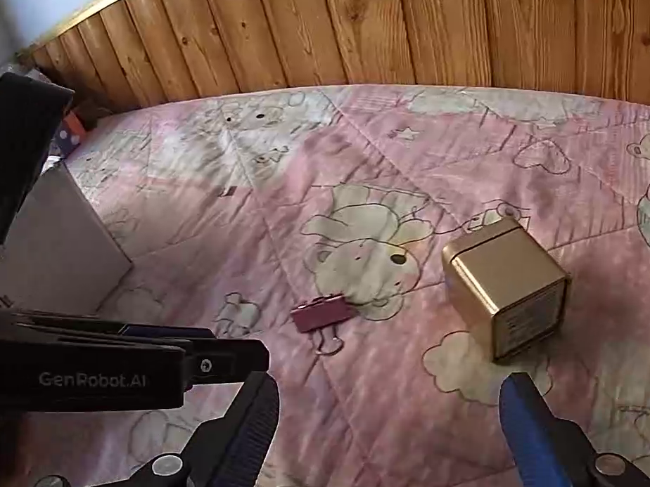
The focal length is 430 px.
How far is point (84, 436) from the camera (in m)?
0.221
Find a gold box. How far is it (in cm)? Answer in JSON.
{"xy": [506, 288], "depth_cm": 19.4}
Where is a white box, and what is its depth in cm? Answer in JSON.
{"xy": [58, 248], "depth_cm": 25.8}
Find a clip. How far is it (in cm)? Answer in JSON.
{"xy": [319, 315], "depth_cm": 25.1}
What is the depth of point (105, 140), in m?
0.592
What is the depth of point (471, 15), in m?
0.388
